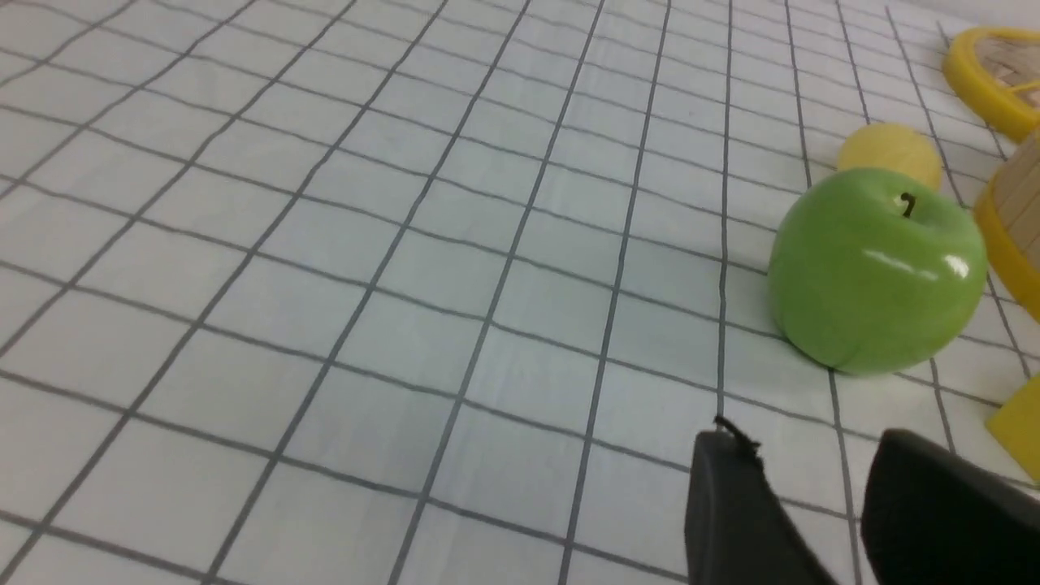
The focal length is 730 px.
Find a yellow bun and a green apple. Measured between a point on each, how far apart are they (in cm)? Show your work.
Yellow bun: pixel (890, 147), depth ≈ 39.3 cm
Green apple: pixel (879, 249), depth ≈ 27.0 cm
Offset in the image plane ≈ 9.0 cm
Depth offset = 39.3 - 27.0 = 12.3 cm
Distance = sqrt(offset in the image plane^2 + depth offset^2) = sqrt(9.0^2 + 12.3^2) = 15.2 cm
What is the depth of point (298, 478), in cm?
23.1
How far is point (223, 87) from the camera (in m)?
0.36
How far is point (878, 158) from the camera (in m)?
0.39
